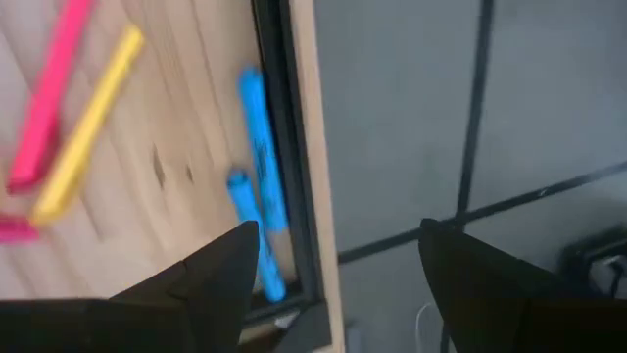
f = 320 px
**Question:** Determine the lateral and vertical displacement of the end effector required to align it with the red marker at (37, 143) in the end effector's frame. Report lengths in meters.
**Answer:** left by 0.169 / up by 0.010

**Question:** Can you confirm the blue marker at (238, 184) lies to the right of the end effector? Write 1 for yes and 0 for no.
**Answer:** 0

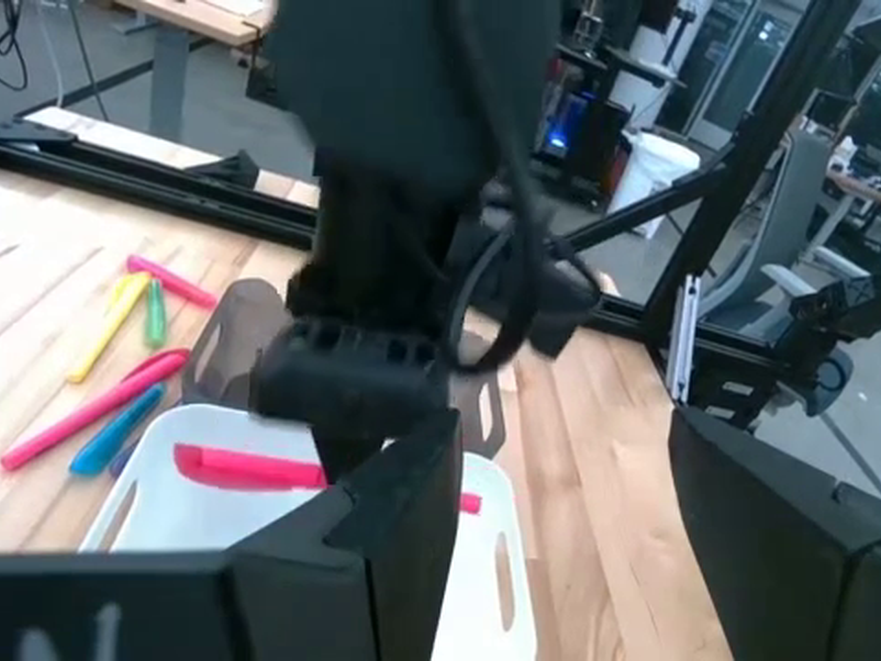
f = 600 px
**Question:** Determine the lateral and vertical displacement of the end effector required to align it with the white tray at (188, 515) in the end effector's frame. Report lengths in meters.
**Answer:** left by 0.197 / down by 0.154

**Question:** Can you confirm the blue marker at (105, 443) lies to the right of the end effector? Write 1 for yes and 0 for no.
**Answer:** 0

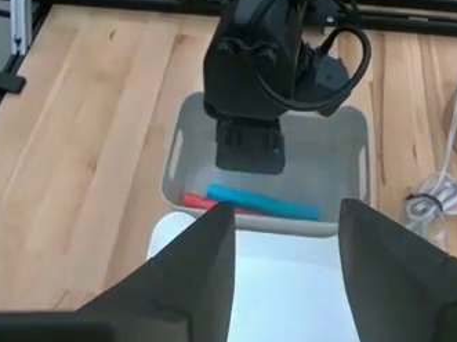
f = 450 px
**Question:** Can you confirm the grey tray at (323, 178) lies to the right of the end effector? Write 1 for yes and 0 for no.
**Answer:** 1

